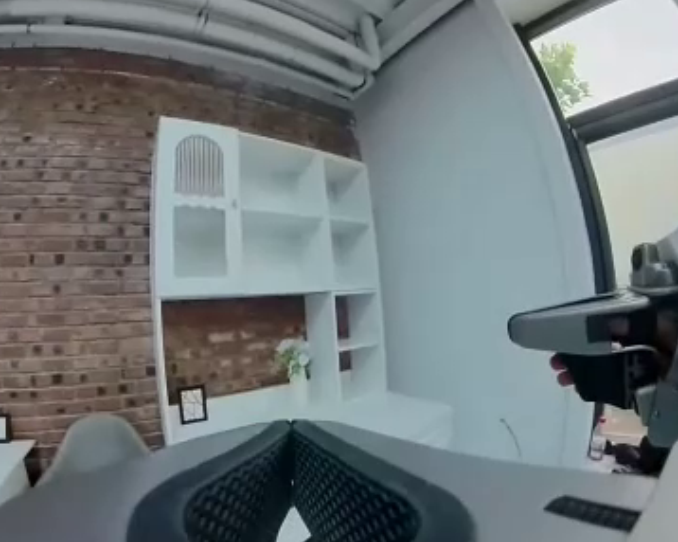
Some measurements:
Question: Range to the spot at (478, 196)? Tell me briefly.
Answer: Depth: 1.33 m.

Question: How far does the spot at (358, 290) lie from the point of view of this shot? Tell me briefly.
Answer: Its depth is about 1.32 m.

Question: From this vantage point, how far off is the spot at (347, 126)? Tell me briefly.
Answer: Looks like 1.91 m.

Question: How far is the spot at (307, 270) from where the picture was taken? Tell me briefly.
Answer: 1.33 m or so.

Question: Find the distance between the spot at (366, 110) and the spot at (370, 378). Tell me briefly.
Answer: Somewhere around 1.69 m.

